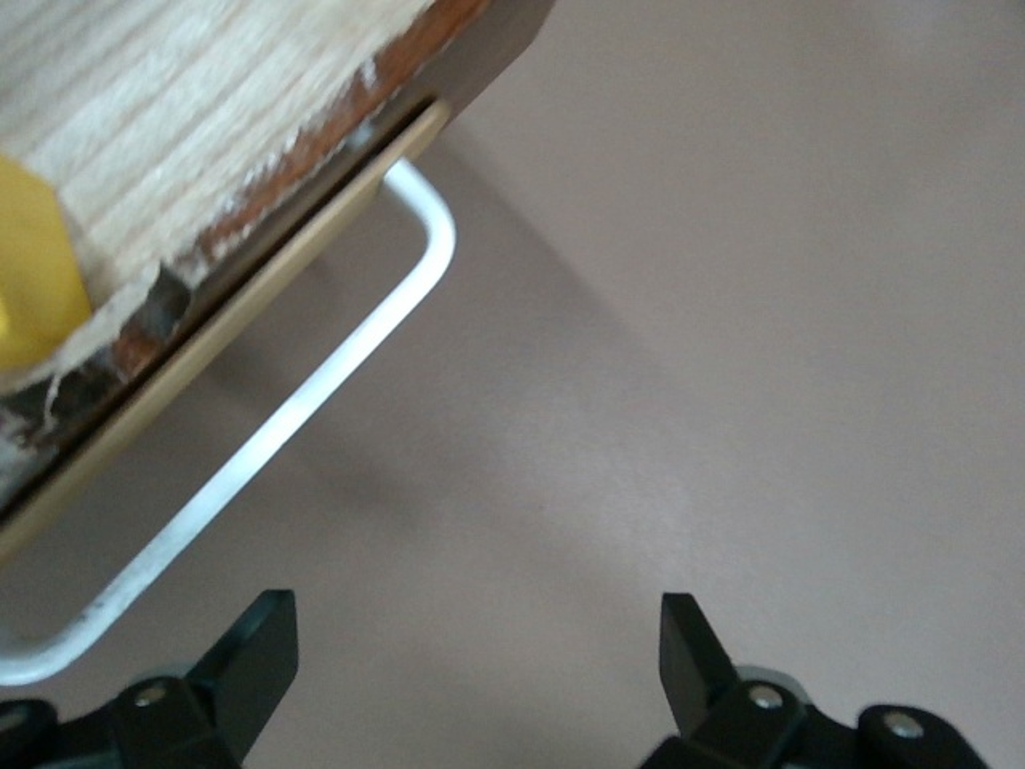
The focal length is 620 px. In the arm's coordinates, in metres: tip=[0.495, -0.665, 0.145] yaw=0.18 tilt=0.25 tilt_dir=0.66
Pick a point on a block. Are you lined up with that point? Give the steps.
Block: pixel (32, 265)
Spot straight below the gripper: (431, 522)
Offset right in the image: about -0.108 m
Offset up in the image: about 0.095 m
Image right, in the arm's axes = (cos(yaw), sin(yaw)) = (cos(0.18), sin(0.18)) = (0.984, 0.179)
Image up, in the arm's axes = (-sin(yaw), cos(yaw)) = (-0.179, 0.984)
Move = offset right * image right + offset up * image up = -0.108 * (0.984, 0.179) + 0.095 * (-0.179, 0.984) = (-0.123, 0.074) m
New position = tip + move = (0.495, -0.665) + (-0.123, 0.074) = (0.372, -0.591) m
Length of the move = sqrt((-0.123)^2 + 0.074^2) = 0.144 m
Lined up (within 0.02 m)? 0.144 >= 0.02, so no
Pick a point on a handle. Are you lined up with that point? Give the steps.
Handle: pixel (316, 394)
Spot straight below the gripper: (431, 522)
Offset right in the image: about -0.041 m
Offset up in the image: about 0.062 m
Image right, in the arm's axes = (cos(yaw), sin(yaw)) = (cos(0.18), sin(0.18)) = (0.984, 0.179)
Image up, in the arm's axes = (-sin(yaw), cos(yaw)) = (-0.179, 0.984)
Move = offset right * image right + offset up * image up = -0.041 * (0.984, 0.179) + 0.062 * (-0.179, 0.984) = (-0.051, 0.054) m
New position = tip + move = (0.495, -0.665) + (-0.051, 0.054) = (0.444, -0.611) m
Length of the move = sqrt((-0.051)^2 + 0.054^2) = 0.074 m
Lined up (within 0.02 m)? 0.074 >= 0.02, so no
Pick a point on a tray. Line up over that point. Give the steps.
Tray: pixel (192, 95)
Spot straight below the gripper: (431, 522)
Offset right in the image: about -0.079 m
Offset up in the image: about 0.153 m
Image right, in the arm's axes = (cos(yaw), sin(yaw)) = (cos(0.18), sin(0.18)) = (0.984, 0.179)
Image up, in the arm's axes = (-sin(yaw), cos(yaw)) = (-0.179, 0.984)
Move = offset right * image right + offset up * image up = -0.079 * (0.984, 0.179) + 0.153 * (-0.179, 0.984) = (-0.105, 0.136) m
New position = tip + move = (0.495, -0.665) + (-0.105, 0.136) = (0.390, -0.529) m
Length of the move = sqrt((-0.105)^2 + 0.136^2) = 0.172 m
Lined up before moving (within 0.02 m)? 0.172 >= 0.02, so no
